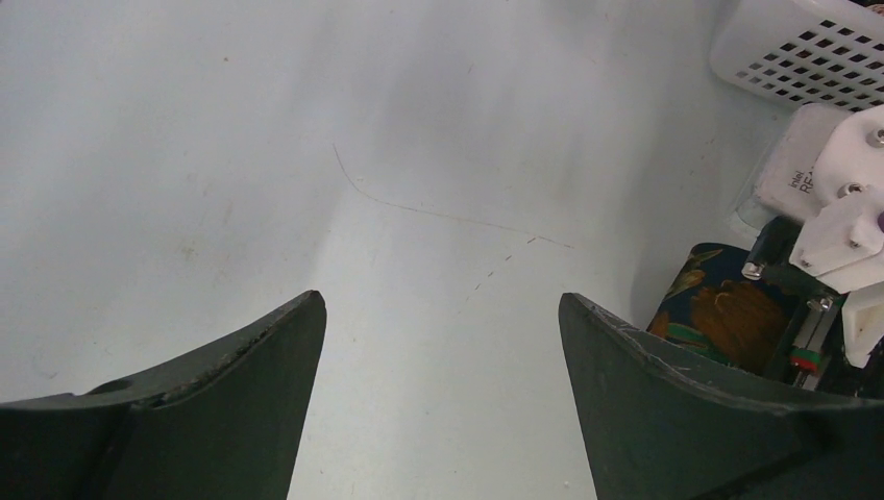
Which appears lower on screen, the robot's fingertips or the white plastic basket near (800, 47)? The robot's fingertips.
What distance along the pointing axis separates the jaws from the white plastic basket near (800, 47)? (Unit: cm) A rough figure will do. 17 cm.
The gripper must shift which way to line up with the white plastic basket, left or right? Right.
